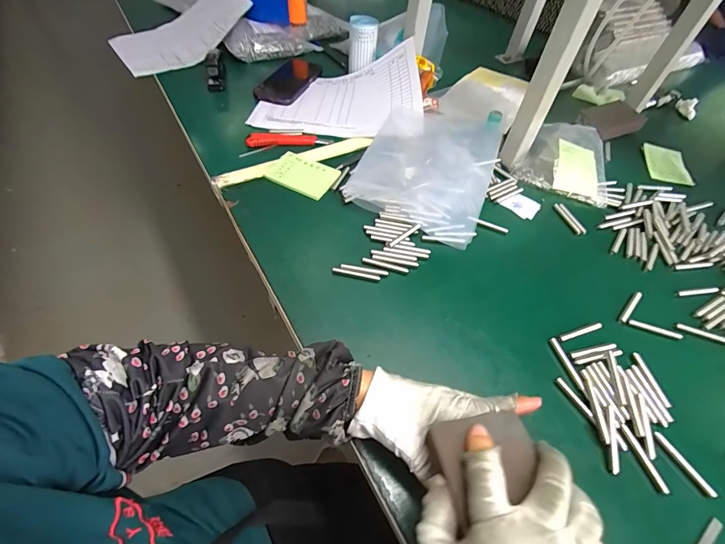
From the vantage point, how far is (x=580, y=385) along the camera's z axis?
1.205 feet

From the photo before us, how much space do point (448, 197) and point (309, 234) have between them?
20.6 cm

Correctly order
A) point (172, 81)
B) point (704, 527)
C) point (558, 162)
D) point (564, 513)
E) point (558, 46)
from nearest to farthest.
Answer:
point (564, 513), point (704, 527), point (558, 46), point (558, 162), point (172, 81)

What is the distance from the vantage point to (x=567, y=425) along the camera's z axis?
0.350 m

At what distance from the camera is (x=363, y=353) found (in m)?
0.379

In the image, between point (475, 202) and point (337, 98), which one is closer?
point (475, 202)

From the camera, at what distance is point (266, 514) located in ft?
1.385

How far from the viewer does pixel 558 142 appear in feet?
1.921

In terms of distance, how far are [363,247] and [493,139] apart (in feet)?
1.011

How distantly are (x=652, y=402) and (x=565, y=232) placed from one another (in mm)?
244

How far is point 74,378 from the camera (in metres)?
0.240

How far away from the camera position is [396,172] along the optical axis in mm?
522

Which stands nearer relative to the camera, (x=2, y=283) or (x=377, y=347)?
(x=377, y=347)

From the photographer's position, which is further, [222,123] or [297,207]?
[222,123]

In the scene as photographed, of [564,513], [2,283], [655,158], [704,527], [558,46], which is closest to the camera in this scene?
[564,513]

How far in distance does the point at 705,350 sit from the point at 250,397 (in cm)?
49.9

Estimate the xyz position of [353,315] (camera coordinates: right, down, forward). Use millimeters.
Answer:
(-11, 49, 410)

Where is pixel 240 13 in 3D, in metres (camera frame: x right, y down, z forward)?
(-0.262, -0.552, 0.771)

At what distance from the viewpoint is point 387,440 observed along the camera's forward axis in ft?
0.930

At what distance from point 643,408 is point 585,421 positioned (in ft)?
0.207

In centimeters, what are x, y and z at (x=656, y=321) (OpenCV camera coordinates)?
(35.0, 5.9, 42.8)

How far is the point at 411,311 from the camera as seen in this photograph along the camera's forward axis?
416 mm

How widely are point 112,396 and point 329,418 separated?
0.154m
